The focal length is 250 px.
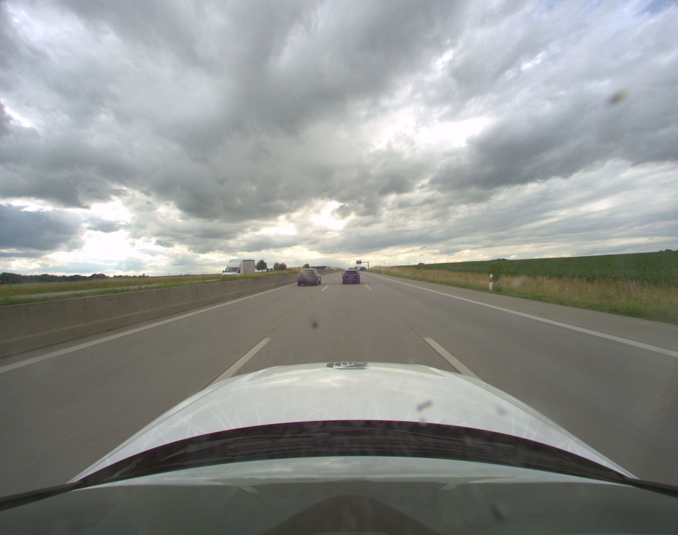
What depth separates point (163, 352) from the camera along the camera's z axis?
15.6 ft

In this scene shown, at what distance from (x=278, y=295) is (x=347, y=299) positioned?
15.4ft

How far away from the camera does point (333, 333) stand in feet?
19.6

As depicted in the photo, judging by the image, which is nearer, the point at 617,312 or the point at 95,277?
the point at 617,312

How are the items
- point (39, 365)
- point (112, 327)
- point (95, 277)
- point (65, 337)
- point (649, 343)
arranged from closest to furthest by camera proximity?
point (39, 365) → point (649, 343) → point (65, 337) → point (112, 327) → point (95, 277)

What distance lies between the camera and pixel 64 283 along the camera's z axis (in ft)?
83.6

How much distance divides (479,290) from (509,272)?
27.0 meters

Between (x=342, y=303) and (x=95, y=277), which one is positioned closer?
(x=342, y=303)

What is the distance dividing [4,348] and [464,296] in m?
14.7

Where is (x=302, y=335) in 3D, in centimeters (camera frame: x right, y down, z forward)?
(-95, 157, 582)

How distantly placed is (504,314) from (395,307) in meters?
3.55

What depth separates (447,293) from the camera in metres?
14.4

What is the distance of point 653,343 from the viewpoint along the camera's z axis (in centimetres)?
479

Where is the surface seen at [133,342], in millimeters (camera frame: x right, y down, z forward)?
(-4543, 1623, 5465)

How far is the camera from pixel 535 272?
3357 cm

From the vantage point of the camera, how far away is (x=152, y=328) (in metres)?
6.80

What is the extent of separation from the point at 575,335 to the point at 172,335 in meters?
9.11

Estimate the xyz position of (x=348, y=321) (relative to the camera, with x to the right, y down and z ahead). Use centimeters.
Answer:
(14, 156, 722)

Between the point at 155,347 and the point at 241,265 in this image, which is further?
the point at 241,265

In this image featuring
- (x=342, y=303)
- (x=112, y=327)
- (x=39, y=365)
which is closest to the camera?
(x=39, y=365)

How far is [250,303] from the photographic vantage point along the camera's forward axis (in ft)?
37.1

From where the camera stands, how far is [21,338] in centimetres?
486

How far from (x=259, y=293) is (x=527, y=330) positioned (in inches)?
563
